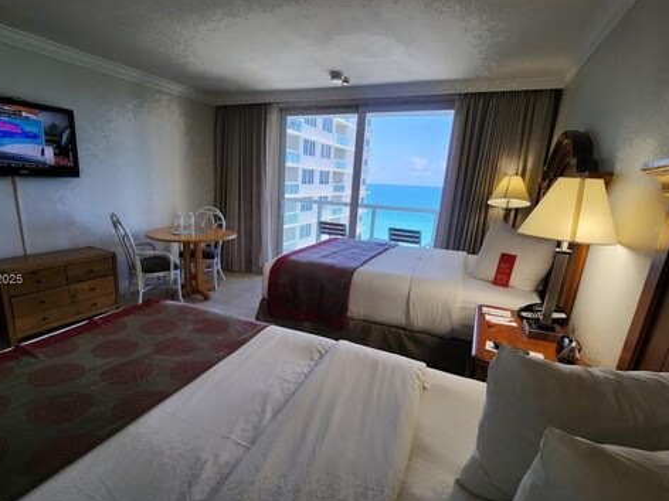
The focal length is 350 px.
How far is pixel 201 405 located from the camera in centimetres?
105

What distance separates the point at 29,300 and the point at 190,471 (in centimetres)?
258

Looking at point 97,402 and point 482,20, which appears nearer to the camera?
point 97,402

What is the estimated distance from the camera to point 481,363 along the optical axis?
59.3 inches

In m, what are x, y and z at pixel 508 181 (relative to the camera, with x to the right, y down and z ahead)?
(1.60, -0.62, 3.63)

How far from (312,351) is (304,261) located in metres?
1.43

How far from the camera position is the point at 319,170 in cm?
573

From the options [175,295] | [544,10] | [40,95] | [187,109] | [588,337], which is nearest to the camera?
[588,337]

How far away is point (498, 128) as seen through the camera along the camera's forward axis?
12.9ft

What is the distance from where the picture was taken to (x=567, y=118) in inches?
131

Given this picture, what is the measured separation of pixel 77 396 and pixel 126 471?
16.0 inches

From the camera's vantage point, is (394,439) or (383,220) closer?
(394,439)

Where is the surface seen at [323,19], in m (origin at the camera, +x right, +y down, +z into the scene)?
(-0.10, -1.52, 2.51)

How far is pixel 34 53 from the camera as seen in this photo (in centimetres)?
280

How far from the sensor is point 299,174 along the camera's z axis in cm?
531

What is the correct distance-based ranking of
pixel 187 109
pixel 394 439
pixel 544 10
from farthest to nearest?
pixel 187 109 > pixel 544 10 > pixel 394 439

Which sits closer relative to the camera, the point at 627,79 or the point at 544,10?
the point at 627,79

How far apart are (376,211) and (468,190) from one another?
47.5 inches

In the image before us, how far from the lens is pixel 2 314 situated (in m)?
2.33

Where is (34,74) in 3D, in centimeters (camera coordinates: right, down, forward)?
(-251, -146, 281)

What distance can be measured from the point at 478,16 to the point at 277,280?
87.4 inches

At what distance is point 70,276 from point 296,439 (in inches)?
110

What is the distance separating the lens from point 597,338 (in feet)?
5.59
